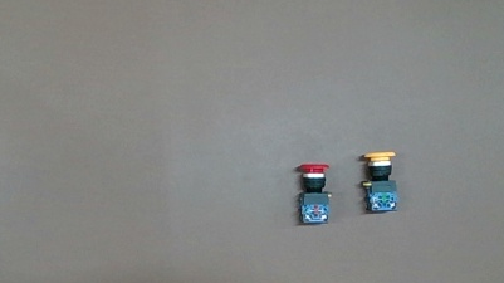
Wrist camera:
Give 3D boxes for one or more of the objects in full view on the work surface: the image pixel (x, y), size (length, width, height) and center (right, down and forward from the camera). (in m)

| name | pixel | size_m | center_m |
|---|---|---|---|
| small blue black device | [381, 193] | [0.077, 0.039, 0.030] | [0.165, 0.054, 0.651] |
| small blue black device | [313, 201] | [0.077, 0.036, 0.029] | [0.079, 0.068, 0.643] |

